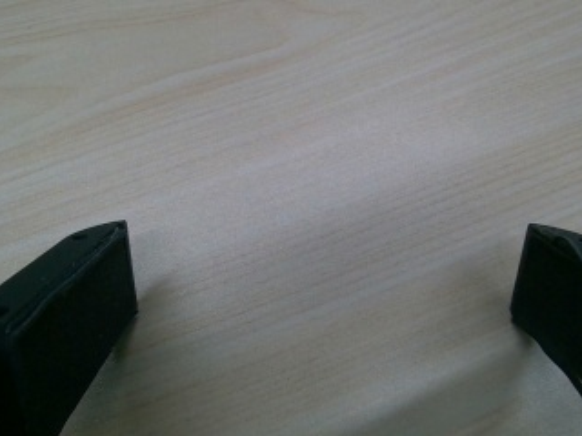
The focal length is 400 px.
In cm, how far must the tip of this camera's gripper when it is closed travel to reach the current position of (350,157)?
2.9

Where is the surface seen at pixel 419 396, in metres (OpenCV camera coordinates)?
(0.030, 0.042, 0.093)

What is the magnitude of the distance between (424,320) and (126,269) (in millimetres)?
73

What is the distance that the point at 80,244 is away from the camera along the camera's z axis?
7.5 centimetres

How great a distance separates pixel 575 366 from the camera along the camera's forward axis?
74mm

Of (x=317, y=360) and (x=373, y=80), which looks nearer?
(x=317, y=360)

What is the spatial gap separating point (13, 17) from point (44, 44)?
0.072ft

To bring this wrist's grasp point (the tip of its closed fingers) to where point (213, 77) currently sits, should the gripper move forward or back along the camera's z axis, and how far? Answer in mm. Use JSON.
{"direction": "forward", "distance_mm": 21}

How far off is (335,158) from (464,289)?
0.169ft

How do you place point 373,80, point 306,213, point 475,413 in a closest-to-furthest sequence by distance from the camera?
point 475,413, point 306,213, point 373,80

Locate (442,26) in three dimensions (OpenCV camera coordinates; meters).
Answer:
(0.056, -0.071, 0.146)

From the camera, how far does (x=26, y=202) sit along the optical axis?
114 millimetres

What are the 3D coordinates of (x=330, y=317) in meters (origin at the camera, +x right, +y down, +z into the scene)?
(0.010, 0.025, 0.101)

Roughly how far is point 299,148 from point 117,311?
70 mm

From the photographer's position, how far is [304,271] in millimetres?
106

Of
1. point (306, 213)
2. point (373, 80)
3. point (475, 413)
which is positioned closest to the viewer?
point (475, 413)

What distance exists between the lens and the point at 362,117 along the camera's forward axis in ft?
0.42

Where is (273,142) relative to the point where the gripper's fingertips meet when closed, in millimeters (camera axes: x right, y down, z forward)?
(-14, -31, 9)

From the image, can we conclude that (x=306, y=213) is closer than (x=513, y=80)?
Yes

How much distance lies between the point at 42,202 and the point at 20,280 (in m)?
0.06

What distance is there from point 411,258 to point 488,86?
70mm

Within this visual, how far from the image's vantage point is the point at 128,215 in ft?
0.37

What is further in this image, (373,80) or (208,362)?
(373,80)

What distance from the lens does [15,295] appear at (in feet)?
0.20

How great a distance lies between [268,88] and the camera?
5.21 inches

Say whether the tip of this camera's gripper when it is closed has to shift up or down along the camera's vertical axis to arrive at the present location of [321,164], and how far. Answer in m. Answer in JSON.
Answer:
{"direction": "up", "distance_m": 0.024}

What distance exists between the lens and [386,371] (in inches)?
3.76
